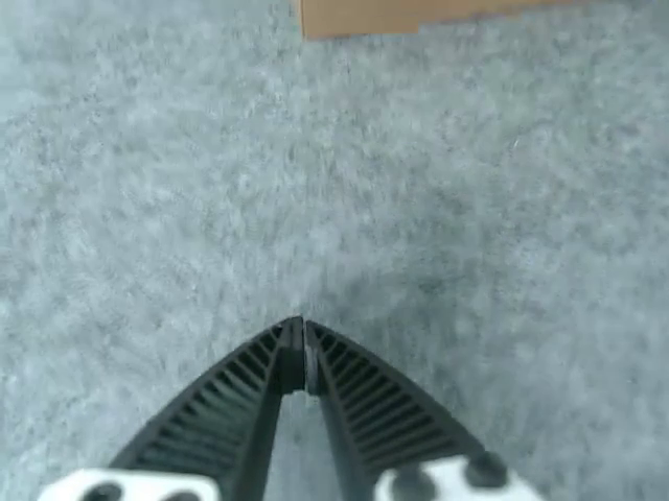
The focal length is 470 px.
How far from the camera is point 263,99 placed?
0.704 ft

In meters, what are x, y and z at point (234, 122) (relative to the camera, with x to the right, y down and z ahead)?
(-0.043, -0.057, 0.209)

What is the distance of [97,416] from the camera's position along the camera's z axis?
6.22 inches

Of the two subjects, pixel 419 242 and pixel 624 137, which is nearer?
pixel 419 242

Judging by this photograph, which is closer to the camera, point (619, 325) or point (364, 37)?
point (619, 325)

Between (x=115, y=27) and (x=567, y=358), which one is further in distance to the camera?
(x=115, y=27)

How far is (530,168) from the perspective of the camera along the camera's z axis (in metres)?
0.202

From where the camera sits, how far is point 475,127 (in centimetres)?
21.0

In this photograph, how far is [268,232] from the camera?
0.187 meters

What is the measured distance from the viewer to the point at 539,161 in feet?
0.667

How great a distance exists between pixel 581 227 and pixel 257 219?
0.130 meters

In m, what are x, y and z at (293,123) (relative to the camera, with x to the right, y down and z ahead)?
(-0.018, -0.057, 0.209)

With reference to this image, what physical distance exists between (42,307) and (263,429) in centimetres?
12.0

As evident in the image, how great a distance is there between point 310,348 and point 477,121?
14.3 centimetres

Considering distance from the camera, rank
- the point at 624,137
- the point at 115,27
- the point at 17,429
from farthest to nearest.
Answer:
the point at 115,27 > the point at 624,137 > the point at 17,429

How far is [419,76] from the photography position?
22.2 cm

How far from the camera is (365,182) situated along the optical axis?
0.197 metres

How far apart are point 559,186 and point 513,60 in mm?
71

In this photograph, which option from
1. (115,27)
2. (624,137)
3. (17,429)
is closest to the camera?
(17,429)

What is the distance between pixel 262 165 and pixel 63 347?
3.99 inches

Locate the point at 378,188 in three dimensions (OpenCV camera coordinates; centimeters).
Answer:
(1.9, -2.6, 19.6)

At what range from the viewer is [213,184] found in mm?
195

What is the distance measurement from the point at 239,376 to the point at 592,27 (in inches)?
9.65
